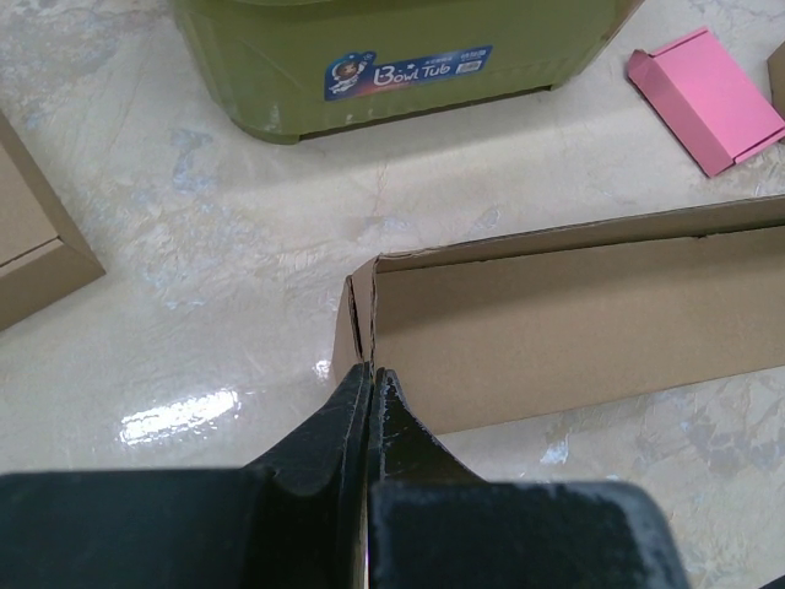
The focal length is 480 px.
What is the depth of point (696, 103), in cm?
42.9
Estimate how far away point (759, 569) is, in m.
0.351
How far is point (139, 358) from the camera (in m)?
0.321
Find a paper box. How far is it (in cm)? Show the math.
Position in the image: (691, 80)
Edge pixels: (664, 46), (751, 154)
Apparent size = √((751 - 664)² + (154 - 46)²) = 139 px
Physical size ≈ 12.8 cm
Distance = focal length × physical size / apparent size = 480 × 12.8 / 139 = 44.2 cm
